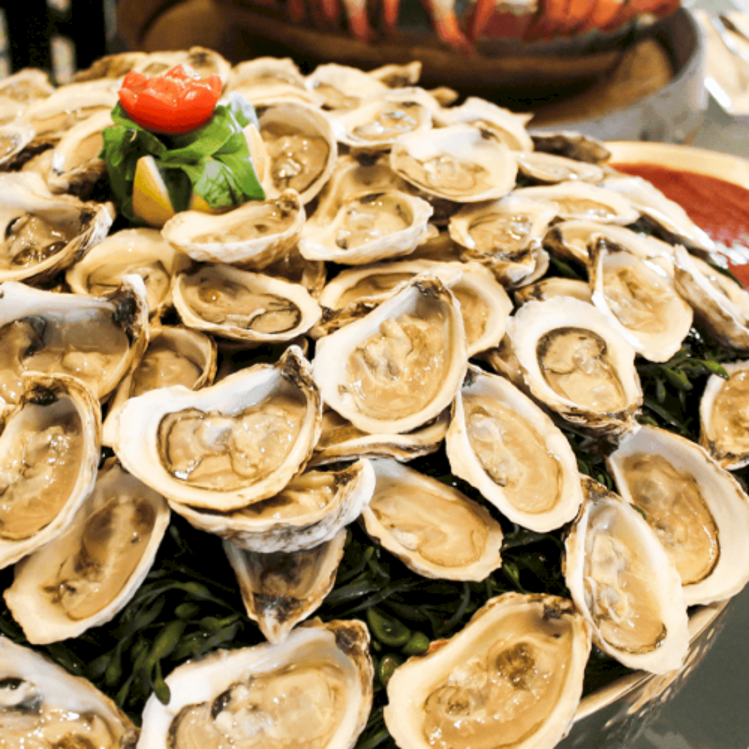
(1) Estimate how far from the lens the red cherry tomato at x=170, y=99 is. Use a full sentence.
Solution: The red cherry tomato at x=170, y=99 appears at a camera distance of 48.1 centimeters.
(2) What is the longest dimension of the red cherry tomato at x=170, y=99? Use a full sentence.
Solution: Measured along its longest side, the red cherry tomato at x=170, y=99 is about 4.6 centimeters.
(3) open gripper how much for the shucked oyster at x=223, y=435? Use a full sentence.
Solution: The width across the shucked oyster at x=223, y=435 works out to 5.1 centimeters.
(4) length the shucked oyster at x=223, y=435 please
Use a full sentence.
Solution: Tip to tip, the shucked oyster at x=223, y=435 measures about 8.6 centimeters.
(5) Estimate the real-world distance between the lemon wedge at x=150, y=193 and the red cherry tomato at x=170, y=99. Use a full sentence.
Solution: The distance of the lemon wedge at x=150, y=193 from the red cherry tomato at x=170, y=99 is about 4.7 centimeters.
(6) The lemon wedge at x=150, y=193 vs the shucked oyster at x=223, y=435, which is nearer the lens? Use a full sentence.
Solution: Of the lemon wedge at x=150, y=193 and the shucked oyster at x=223, y=435, the one in front from the camera's view is the shucked oyster.
